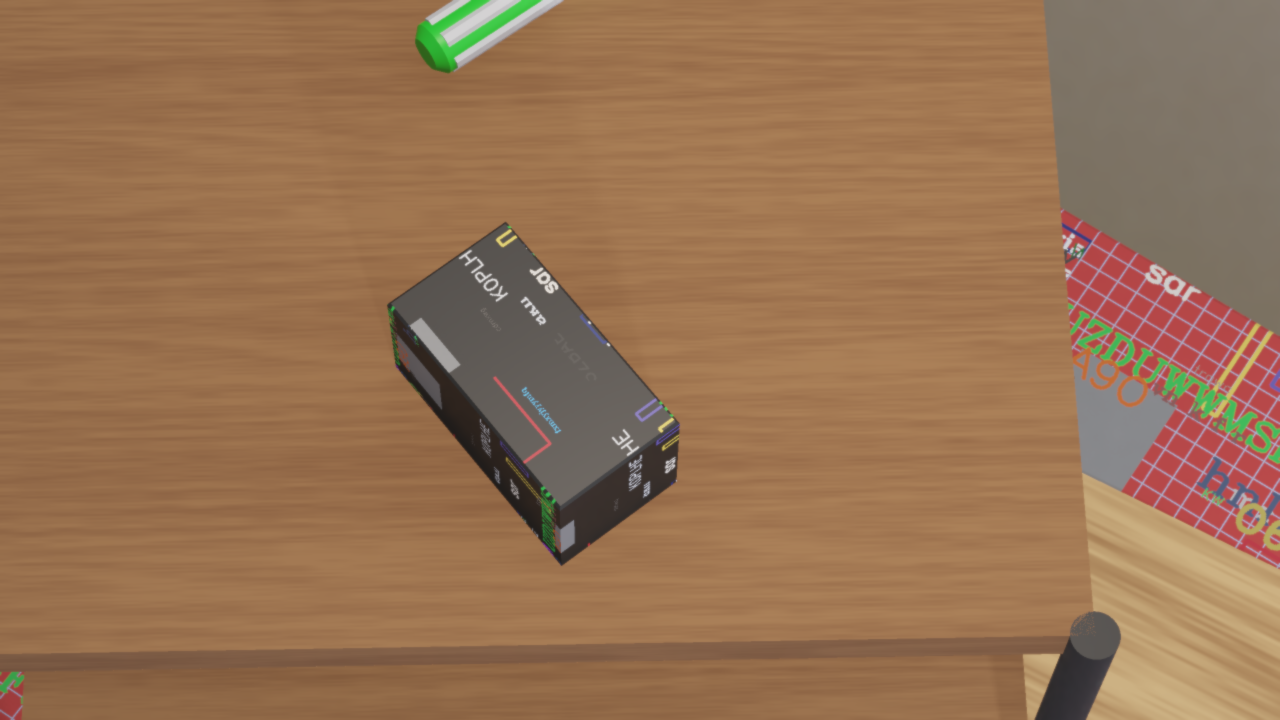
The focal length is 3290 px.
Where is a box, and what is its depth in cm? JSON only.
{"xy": [534, 392], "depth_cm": 87.4}
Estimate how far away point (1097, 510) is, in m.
1.231
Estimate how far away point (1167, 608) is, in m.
1.215
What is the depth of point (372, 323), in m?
0.929
